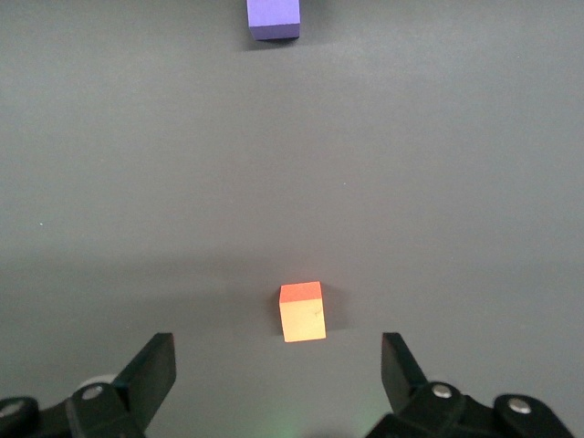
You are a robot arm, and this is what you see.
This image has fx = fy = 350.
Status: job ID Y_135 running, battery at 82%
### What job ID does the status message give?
Y_135

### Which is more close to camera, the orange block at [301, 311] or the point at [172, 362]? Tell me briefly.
The point at [172, 362] is closer to the camera.

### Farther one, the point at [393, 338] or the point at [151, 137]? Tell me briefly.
I think the point at [151, 137].

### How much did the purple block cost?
The photo doesn't show what the purple block cost, so I can't tell.

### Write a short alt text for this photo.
Two black gripper fingers above a plain grey surface with an orange block and a purple block on it.

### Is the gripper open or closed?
Open

